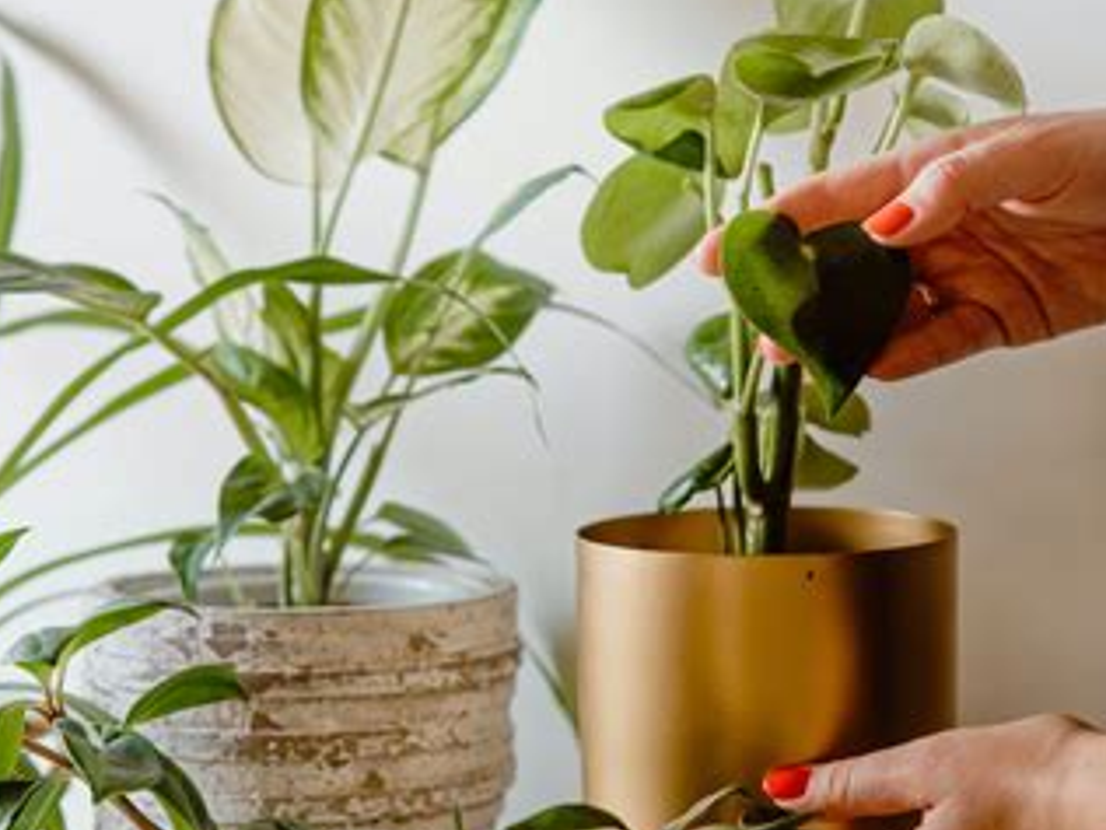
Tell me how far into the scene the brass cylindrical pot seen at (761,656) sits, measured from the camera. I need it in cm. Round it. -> 115
